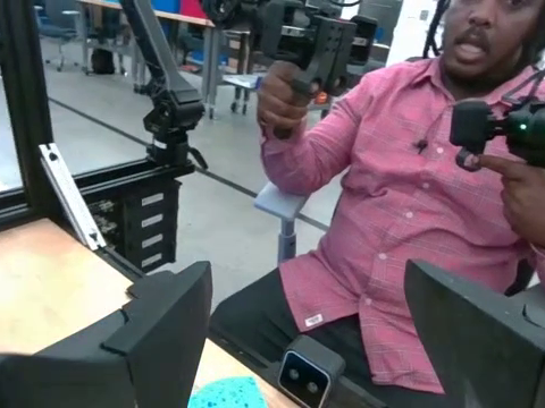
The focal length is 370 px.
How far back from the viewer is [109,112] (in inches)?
137.79

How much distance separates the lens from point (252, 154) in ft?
10.24

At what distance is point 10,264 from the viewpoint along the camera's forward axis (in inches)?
16.44

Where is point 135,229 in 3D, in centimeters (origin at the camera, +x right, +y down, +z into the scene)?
(-23.7, 4.4, 63.6)

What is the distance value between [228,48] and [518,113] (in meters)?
4.09

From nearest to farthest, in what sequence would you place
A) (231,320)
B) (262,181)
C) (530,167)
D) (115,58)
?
(530,167), (231,320), (262,181), (115,58)

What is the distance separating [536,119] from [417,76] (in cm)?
32.8

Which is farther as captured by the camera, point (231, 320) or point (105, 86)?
point (105, 86)

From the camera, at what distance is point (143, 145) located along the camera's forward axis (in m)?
2.96

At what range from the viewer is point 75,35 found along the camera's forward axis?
4884 mm

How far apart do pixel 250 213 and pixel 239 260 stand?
1.562ft

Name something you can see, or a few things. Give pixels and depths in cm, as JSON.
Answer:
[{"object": "pink shirt", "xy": [418, 215], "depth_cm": 57.4}]

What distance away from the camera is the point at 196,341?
0.09m

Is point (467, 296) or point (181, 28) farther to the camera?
point (181, 28)

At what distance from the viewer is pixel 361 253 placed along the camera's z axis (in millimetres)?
628

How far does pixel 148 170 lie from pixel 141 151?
2325 millimetres

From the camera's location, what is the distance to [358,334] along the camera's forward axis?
1.956ft

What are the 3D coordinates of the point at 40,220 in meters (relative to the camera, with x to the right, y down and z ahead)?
(-0.321, 0.023, 0.503)
